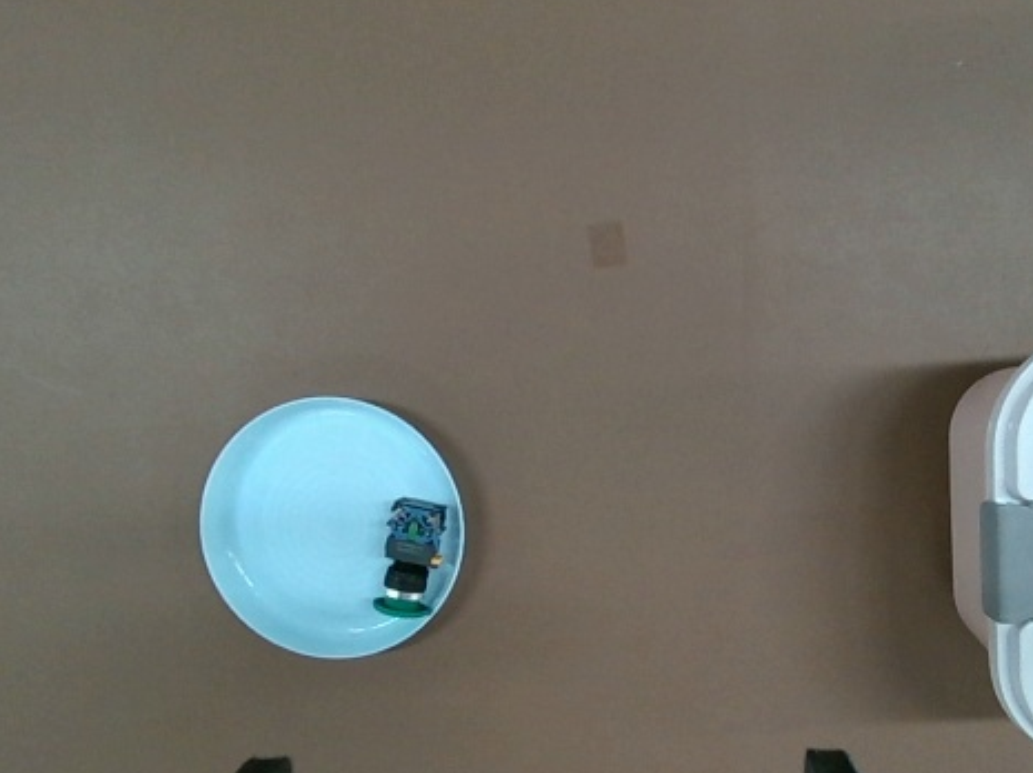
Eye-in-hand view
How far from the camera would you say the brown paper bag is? I can't spot any brown paper bag.
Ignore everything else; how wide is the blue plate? 18.4cm.
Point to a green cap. (412, 556)
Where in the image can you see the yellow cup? I can't find the yellow cup in this picture.
